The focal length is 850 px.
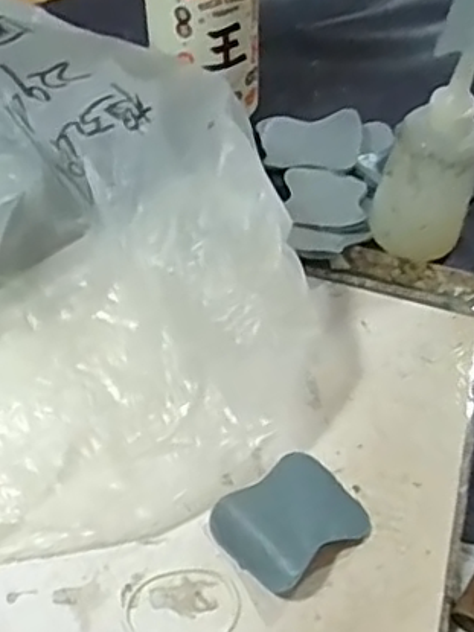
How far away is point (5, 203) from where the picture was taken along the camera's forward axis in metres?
0.484

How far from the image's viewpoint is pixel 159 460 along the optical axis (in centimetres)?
44.3

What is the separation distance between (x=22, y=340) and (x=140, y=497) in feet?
0.400

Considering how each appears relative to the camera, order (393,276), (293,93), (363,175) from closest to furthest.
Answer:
(393,276)
(363,175)
(293,93)

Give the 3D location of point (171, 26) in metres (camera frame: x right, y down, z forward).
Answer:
(-0.045, -0.202, 0.608)

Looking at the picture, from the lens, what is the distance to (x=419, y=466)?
1.496 feet

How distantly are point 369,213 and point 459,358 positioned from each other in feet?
0.465

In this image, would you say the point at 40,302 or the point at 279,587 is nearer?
the point at 279,587

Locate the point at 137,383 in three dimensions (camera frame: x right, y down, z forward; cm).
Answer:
(-5.4, 3.7, 46.7)

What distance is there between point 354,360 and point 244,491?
0.113m

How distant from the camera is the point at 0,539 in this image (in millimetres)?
413

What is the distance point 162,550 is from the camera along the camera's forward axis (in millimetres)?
418

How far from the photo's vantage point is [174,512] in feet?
1.403

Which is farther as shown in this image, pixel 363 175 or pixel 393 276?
pixel 363 175

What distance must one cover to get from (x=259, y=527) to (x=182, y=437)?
64 mm

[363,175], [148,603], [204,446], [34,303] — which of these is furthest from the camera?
[363,175]

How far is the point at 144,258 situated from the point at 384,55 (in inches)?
13.61

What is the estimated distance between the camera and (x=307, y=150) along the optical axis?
65.0 centimetres

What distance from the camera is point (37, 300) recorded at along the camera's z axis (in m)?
0.503

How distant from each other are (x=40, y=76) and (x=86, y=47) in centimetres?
5.1

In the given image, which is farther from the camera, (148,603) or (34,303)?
(34,303)

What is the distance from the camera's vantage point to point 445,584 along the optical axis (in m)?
0.412

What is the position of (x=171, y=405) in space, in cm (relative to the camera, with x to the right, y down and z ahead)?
(-3.5, 4.9, 45.8)
